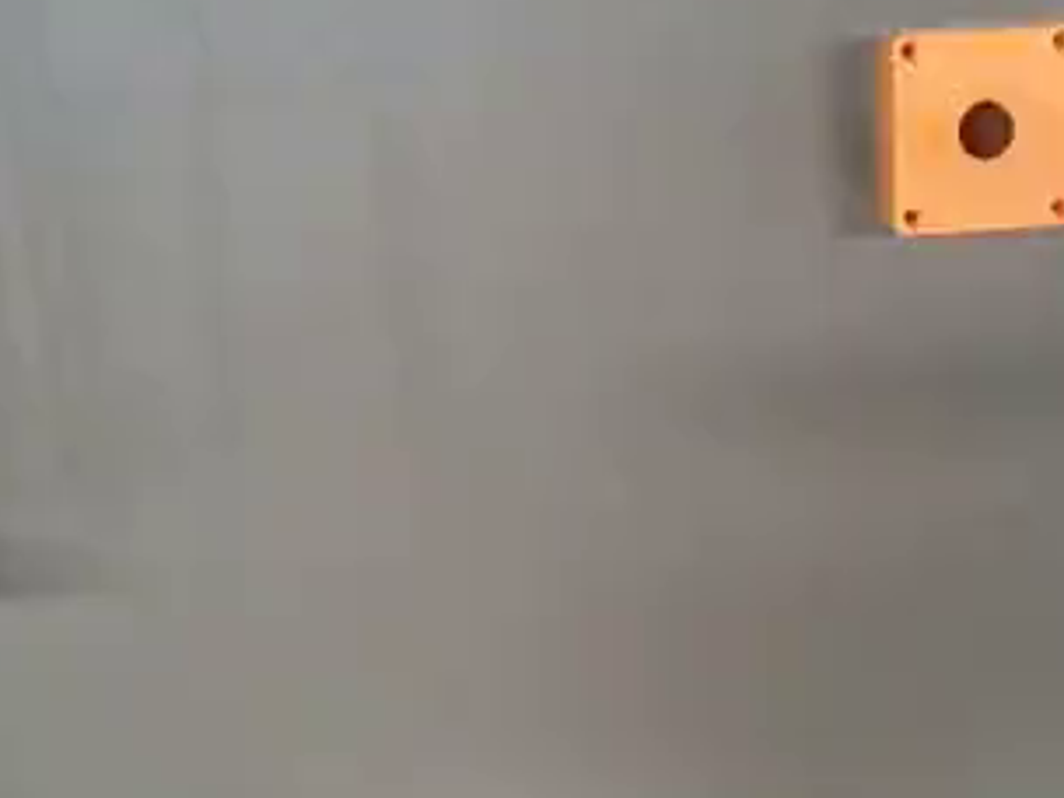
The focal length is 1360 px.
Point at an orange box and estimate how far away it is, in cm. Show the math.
Position in the image: (974, 103)
Opposite edges: (981, 29), (981, 232)
Size in the image = 232 - 29 = 203 px
Actual size ≈ 7.7 cm
Distance from the camera = focal length × actual size / size in the image = 1360 × 7.7 / 203 = 51.6 cm
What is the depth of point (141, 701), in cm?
62.5
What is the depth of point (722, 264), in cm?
56.8
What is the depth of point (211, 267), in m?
0.572
